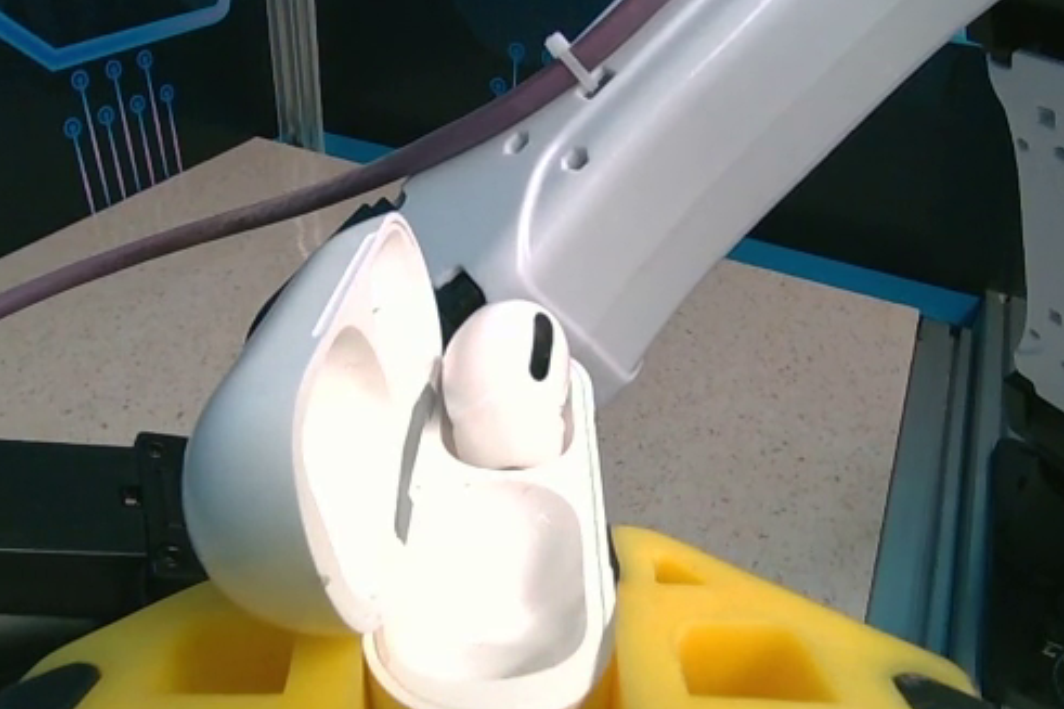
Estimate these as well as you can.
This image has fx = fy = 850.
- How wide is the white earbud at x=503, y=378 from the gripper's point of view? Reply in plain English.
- Somewhere near 1.4 cm.
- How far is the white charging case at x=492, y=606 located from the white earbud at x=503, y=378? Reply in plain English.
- The distance is about 2.4 cm.
